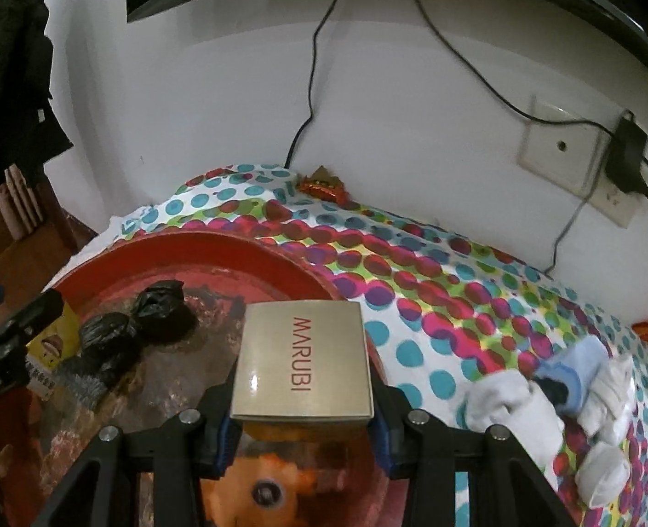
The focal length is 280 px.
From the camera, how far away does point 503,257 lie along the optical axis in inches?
11.67

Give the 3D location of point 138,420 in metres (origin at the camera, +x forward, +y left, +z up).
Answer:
(0.144, 0.130, -0.109)

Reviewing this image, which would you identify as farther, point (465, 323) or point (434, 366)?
point (465, 323)

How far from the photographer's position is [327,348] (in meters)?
0.092

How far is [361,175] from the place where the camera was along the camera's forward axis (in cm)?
35.2

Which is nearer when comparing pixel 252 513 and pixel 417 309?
pixel 252 513

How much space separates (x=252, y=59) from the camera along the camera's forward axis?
308 mm

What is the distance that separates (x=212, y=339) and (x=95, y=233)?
155.7cm

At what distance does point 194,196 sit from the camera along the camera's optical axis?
1.090 ft

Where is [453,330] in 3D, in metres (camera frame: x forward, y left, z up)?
(0.221, -0.113, -0.055)

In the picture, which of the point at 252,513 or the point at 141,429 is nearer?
the point at 252,513

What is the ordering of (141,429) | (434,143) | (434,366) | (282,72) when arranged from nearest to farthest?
(141,429) → (434,366) → (434,143) → (282,72)

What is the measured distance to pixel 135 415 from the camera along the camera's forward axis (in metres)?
0.147

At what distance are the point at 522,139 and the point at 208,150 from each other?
18.82 inches

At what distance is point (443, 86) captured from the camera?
236 mm

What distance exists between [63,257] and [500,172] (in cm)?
135.7

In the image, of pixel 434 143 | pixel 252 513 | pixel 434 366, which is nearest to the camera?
pixel 252 513

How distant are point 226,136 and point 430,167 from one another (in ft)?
1.046

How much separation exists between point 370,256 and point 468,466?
0.764 ft

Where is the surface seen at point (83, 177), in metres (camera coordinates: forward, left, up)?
(0.864, 1.045, 0.414)

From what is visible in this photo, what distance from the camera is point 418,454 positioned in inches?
2.40

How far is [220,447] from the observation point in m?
0.063
